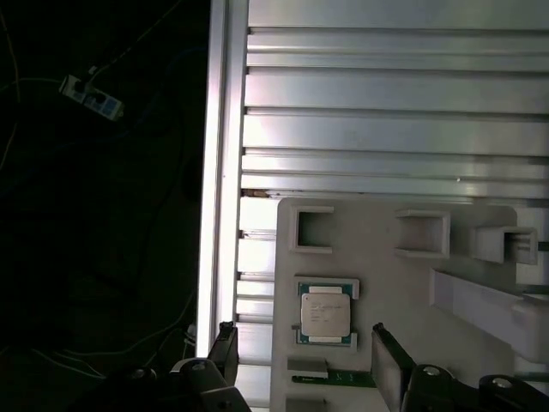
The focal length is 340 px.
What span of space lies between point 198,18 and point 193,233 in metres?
0.743

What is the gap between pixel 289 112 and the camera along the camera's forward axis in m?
0.326

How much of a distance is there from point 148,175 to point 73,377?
753 millimetres

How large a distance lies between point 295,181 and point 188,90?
981 millimetres

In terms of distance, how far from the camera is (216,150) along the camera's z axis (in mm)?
327

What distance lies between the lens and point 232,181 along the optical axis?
32.6 centimetres

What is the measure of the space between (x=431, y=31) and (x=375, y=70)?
65 mm

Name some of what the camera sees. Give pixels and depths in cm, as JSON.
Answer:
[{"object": "light grey fixture plate", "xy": [386, 284], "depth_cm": 30.8}, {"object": "cpu", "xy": [325, 313], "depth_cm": 29.6}]

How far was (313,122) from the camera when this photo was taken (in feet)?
1.061

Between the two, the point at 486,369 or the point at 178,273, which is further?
the point at 178,273

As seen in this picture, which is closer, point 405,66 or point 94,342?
point 405,66

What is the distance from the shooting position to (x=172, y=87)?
3.839 ft

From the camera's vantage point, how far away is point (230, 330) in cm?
13.9

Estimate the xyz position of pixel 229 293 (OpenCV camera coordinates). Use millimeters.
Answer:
(-41, 77, 323)

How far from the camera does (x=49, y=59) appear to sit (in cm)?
119.7

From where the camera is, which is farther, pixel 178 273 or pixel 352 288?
pixel 178 273

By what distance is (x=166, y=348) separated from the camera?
115.1cm

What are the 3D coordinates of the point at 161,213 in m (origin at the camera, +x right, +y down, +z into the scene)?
(-0.381, 0.003, 1.163)
